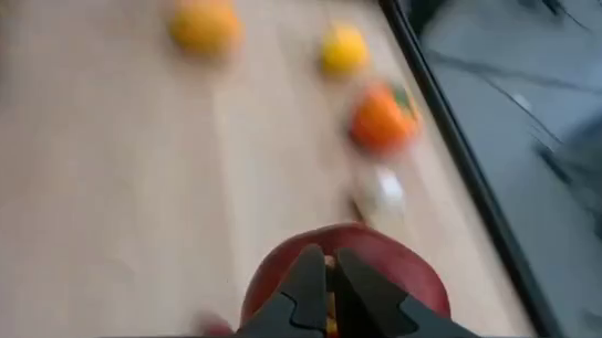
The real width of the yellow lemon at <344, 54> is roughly 5.6 cm.
